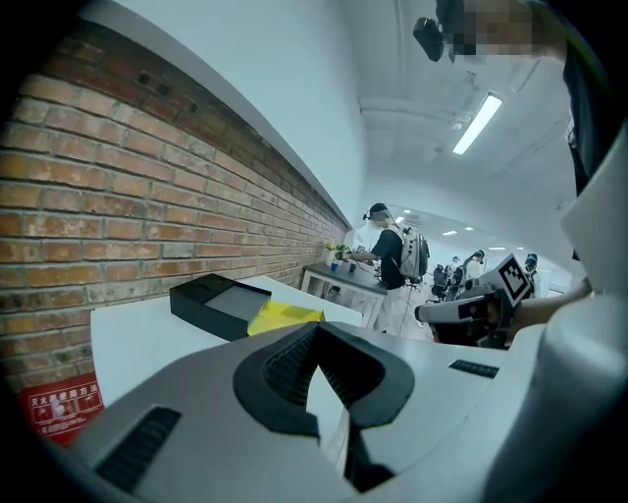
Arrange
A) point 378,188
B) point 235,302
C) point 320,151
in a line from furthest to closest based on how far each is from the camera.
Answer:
point 378,188, point 320,151, point 235,302

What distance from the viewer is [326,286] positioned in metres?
2.518

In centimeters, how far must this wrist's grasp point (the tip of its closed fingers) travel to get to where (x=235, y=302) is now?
38.0

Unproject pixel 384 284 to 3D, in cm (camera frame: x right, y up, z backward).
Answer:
(72.1, -35.5, -143.1)

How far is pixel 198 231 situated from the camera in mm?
448

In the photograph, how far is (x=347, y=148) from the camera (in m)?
1.370

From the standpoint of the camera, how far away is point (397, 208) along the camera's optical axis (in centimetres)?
293.4

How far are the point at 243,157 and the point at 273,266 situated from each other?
2.144 ft

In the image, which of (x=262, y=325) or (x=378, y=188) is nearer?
(x=262, y=325)

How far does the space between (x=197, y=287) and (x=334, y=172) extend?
1.226 m

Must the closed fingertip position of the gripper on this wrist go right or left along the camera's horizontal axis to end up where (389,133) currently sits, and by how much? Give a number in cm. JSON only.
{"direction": "right", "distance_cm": 126.3}

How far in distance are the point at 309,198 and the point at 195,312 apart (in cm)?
109.5

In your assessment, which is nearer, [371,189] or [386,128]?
[386,128]

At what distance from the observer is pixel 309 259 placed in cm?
153.1

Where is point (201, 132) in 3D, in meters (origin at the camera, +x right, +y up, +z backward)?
(-0.366, 0.384, -0.335)

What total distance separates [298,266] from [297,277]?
0.365 ft

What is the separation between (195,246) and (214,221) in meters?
0.115

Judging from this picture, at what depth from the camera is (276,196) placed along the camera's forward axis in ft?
2.628

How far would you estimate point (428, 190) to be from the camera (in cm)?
249.1

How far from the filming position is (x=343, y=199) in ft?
5.523

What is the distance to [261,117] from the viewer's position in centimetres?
40.2

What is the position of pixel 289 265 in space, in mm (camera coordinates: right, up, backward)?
(-194, -124, -1160)

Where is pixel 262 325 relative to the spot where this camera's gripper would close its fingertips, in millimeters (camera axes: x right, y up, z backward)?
(-164, -174, -294)

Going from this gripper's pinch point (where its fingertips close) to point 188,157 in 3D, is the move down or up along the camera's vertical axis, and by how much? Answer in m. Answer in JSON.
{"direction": "up", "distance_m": 0.343}

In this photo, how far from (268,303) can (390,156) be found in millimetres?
3547

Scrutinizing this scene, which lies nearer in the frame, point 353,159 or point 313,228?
point 313,228

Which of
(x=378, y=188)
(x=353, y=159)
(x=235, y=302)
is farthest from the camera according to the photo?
(x=378, y=188)
